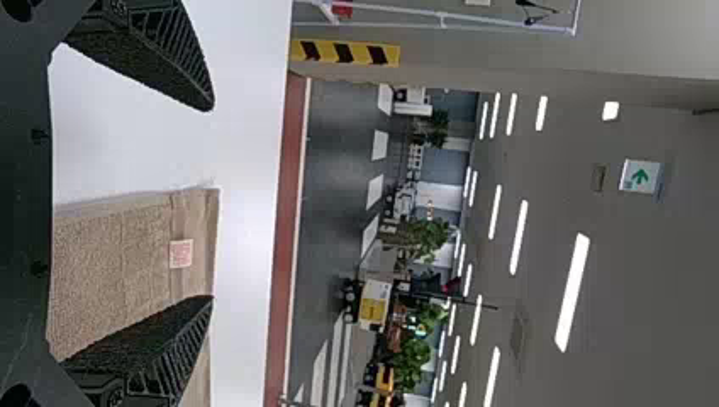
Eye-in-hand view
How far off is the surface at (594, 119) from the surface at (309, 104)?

roughly 3.06 meters

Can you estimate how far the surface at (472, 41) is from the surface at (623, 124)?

roughly 2.35 meters

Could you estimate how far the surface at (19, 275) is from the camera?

roughly 0.09 meters

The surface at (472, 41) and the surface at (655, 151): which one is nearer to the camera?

the surface at (472, 41)

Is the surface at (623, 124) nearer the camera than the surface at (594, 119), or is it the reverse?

the surface at (623, 124)

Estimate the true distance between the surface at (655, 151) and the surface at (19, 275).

roughly 3.58 meters

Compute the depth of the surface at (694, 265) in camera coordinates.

roughly 2.23 meters

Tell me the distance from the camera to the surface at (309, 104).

roughly 3.13 meters

